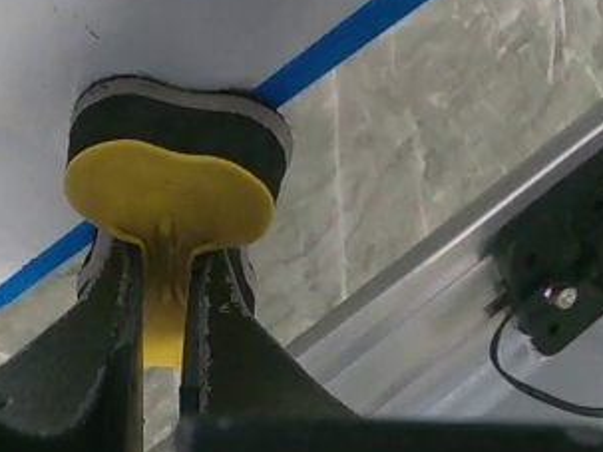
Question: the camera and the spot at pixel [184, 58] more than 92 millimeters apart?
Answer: Yes

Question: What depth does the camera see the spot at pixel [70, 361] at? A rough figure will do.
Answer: About 86 millimeters.

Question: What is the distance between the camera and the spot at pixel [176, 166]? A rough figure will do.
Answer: Roughly 128 millimeters.

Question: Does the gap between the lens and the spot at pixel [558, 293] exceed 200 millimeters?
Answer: Yes

